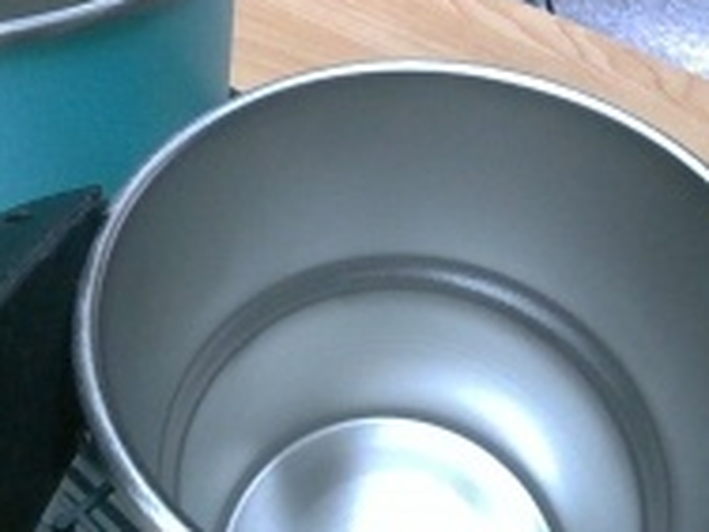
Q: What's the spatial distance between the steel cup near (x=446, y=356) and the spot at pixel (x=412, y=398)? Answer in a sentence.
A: The steel cup near (x=446, y=356) and the spot at pixel (x=412, y=398) are 0.4 inches apart.
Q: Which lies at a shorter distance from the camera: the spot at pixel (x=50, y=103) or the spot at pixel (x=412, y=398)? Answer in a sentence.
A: The nearer to the camera, of the spot at pixel (x=50, y=103) and the spot at pixel (x=412, y=398), is the spot at pixel (x=50, y=103).
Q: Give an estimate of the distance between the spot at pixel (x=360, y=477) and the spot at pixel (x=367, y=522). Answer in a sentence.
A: Going straight from the spot at pixel (x=360, y=477) to the spot at pixel (x=367, y=522) covers 0.3 inches.
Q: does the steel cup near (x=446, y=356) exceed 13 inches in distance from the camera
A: no
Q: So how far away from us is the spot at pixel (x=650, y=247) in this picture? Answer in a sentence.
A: The range from the camera to the spot at pixel (x=650, y=247) is 4.0 inches.
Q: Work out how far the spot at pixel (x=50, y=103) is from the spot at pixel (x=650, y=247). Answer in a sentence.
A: The estimated distance from the spot at pixel (x=650, y=247) to the spot at pixel (x=50, y=103) is 3.2 inches.
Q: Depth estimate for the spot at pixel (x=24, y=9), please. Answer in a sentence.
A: Along the camera's viewing axis, the spot at pixel (x=24, y=9) is 6.7 inches out.
